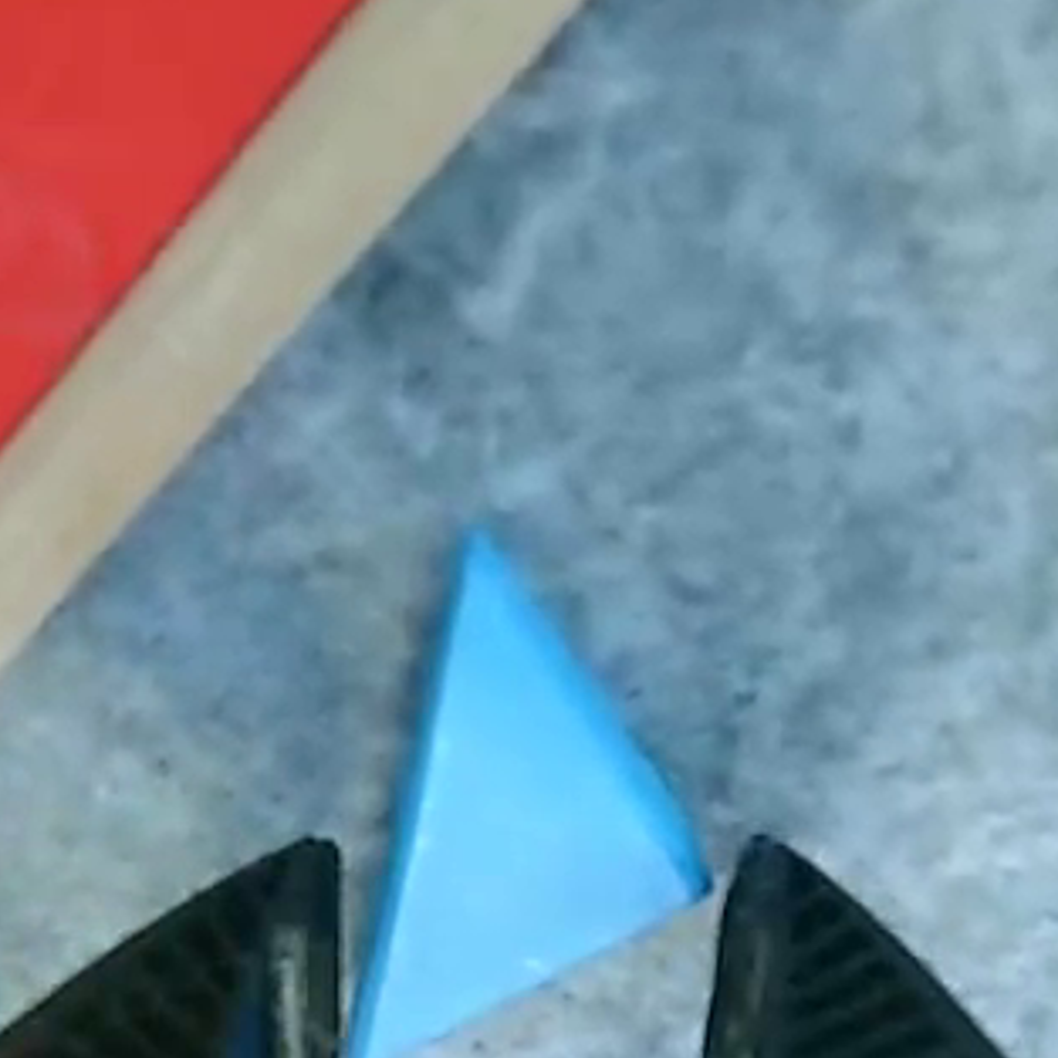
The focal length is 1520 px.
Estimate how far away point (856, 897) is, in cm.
12.5
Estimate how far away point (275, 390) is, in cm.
10.9
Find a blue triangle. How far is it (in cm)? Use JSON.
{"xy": [549, 850], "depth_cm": 11.7}
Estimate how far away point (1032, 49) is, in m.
0.099
